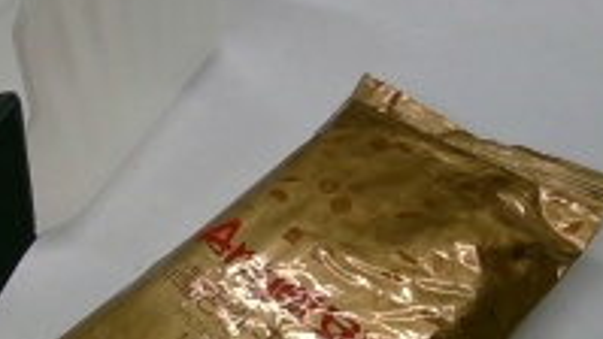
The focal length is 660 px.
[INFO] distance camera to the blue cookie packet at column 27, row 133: No blue cookie packet in view.
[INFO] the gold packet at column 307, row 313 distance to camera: 174 mm.
